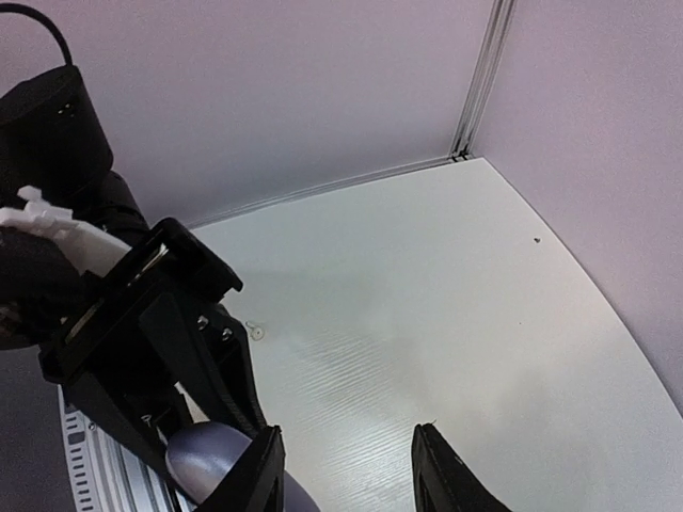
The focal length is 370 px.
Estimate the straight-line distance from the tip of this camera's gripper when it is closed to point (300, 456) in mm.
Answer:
337

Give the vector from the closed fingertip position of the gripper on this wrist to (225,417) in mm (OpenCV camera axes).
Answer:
(-43, 6, 24)

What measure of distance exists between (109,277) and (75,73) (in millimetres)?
104

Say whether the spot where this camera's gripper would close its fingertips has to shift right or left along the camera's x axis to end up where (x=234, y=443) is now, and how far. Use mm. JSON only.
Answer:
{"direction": "left", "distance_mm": 37}

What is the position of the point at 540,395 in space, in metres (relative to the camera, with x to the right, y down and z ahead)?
(0.275, 0.195, 0.430)

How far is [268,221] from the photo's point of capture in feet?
1.94

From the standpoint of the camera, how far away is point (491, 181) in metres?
0.70

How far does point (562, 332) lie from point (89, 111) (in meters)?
0.62

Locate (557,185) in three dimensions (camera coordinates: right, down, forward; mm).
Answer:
(395, -129, 584)

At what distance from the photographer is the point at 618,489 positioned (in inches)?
13.21

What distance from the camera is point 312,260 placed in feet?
1.80

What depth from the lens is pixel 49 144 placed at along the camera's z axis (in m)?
0.12

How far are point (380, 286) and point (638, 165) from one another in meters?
0.45

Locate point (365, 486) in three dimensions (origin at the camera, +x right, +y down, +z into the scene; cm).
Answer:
(2.5, 26.3, 35.6)

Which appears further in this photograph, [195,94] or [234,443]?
[195,94]

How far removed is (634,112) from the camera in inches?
15.45

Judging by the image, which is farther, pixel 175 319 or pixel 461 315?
pixel 461 315

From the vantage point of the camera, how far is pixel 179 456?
0.10 meters

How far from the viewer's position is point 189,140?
20.28 inches

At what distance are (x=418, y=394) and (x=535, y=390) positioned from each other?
0.564 ft

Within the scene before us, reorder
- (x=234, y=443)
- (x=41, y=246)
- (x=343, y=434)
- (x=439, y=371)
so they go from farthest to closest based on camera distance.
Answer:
1. (x=439, y=371)
2. (x=343, y=434)
3. (x=234, y=443)
4. (x=41, y=246)

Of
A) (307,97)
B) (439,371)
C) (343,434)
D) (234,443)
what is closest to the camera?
(234,443)

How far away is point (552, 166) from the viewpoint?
1.911ft

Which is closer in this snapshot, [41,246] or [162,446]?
[41,246]

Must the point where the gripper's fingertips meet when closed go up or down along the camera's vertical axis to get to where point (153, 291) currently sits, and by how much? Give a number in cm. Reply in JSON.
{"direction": "up", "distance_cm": 3.9}

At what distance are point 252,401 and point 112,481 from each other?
36.5 centimetres

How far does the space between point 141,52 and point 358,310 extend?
46.3 centimetres
